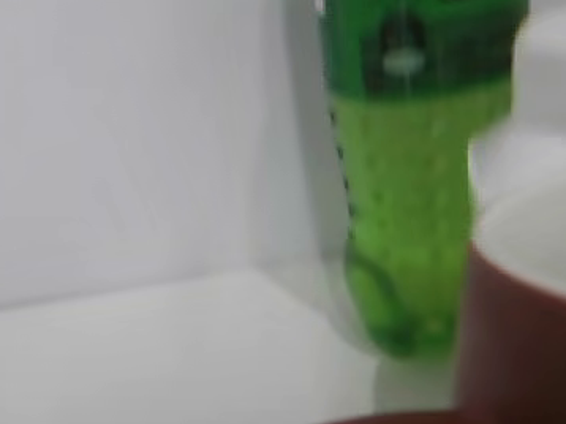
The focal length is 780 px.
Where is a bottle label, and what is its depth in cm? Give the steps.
Location: (422, 13)
Edge pixels: (321, 17), (524, 17)
Size in the image = 524 - 321 = 203 px
Real size: about 5.3 cm
Distance = focal length * real size / size in the image = 780 * 5.3 / 203 = 20.4 cm
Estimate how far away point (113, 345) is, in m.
0.29
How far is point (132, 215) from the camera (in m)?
0.32
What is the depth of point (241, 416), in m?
0.24
